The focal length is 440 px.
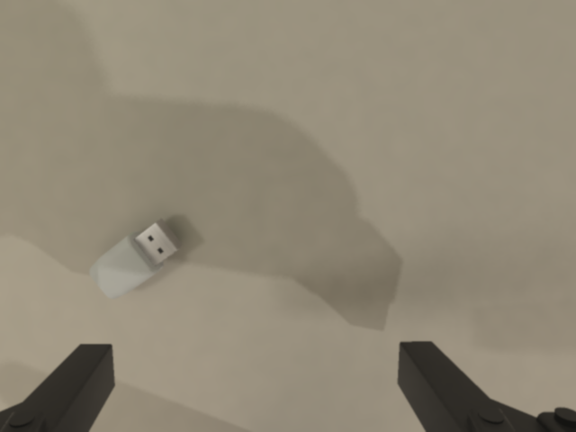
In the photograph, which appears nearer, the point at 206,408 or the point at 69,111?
the point at 69,111

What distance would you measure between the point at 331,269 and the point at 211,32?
0.267 ft

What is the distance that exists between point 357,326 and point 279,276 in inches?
1.21

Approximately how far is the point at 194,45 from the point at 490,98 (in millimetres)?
83

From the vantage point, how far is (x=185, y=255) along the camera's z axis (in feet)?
0.51

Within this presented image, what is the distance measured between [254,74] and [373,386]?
11.2 centimetres

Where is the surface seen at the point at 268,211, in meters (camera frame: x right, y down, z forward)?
(-0.006, -0.002, 0.142)

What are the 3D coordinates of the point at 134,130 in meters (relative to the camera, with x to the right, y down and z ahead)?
(-0.051, -0.028, 0.143)

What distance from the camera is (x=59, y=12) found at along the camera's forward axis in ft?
0.44

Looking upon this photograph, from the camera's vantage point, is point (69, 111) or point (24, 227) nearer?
point (69, 111)

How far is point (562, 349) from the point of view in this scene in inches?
5.41

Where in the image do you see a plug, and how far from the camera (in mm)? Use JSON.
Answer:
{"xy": [134, 259], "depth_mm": 148}

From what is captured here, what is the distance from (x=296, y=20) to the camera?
0.12 metres

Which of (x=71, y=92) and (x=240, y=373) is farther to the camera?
(x=240, y=373)

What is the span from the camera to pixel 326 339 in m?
0.15

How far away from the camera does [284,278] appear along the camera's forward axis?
14.9 cm

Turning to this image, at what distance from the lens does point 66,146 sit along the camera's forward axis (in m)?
0.15

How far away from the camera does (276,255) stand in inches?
5.79
